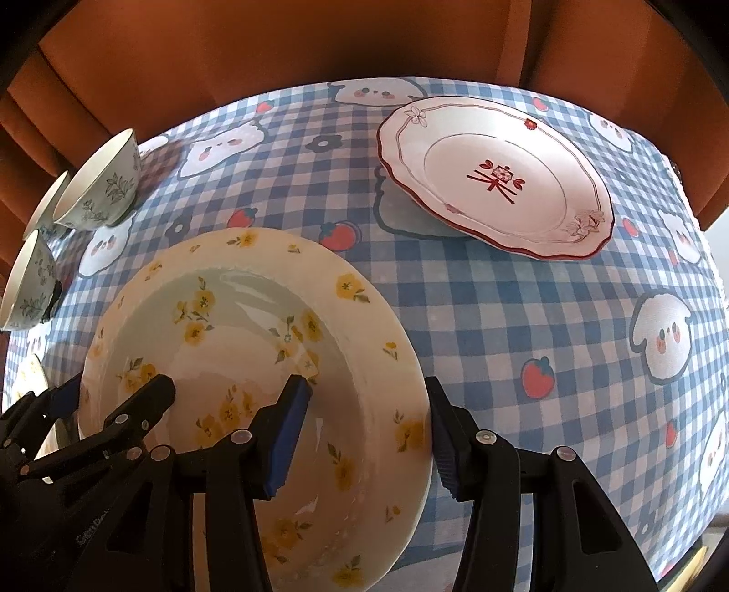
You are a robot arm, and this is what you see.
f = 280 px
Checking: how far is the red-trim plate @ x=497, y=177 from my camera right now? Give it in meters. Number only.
0.174
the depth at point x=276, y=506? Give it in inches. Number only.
4.2
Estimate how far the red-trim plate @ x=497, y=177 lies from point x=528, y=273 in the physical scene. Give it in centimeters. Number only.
7.9
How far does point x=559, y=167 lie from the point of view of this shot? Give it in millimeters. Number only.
164
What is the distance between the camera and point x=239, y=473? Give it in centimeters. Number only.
6.1
